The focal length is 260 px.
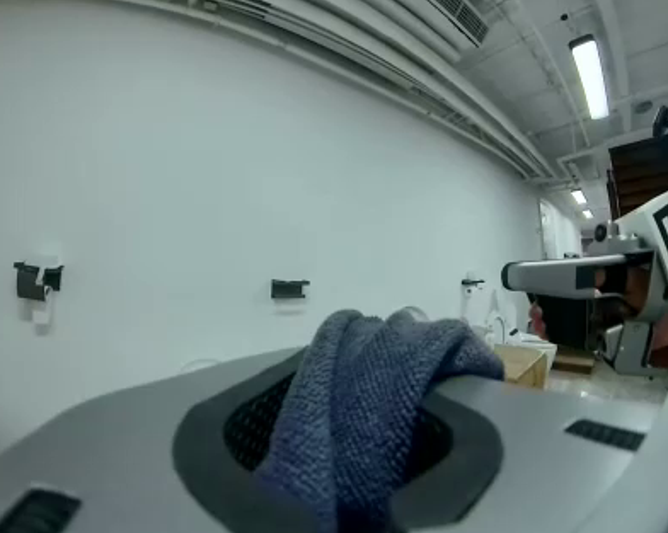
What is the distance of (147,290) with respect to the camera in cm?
94.5

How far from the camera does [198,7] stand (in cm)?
83.3

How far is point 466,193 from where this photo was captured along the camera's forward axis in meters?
2.282

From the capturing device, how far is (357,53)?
132.2 centimetres

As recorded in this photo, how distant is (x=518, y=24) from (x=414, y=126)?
1143mm

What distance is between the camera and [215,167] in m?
1.075

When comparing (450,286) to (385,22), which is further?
(450,286)

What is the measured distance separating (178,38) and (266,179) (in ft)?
3.033

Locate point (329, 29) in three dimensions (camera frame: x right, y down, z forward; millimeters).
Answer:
(-19, -1276, 1042)

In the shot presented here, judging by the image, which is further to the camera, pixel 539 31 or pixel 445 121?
pixel 445 121

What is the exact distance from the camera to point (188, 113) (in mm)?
975

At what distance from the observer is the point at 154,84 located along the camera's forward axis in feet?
2.840

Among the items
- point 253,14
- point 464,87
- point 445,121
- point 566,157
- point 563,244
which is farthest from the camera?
point 563,244

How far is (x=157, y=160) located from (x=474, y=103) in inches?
92.33

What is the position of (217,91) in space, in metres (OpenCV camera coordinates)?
(-0.594, -0.867, 1.036)

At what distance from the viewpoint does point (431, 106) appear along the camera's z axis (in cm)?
189.1

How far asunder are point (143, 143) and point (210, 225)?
0.480 m

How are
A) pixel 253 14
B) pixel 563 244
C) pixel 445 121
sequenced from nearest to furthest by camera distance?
pixel 253 14, pixel 445 121, pixel 563 244

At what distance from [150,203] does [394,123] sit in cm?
169.7

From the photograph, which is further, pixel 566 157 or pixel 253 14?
pixel 566 157

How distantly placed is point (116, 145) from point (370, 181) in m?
1.414

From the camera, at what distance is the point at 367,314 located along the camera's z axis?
5.200ft

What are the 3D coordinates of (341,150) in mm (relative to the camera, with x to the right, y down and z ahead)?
(49, -708, 1467)
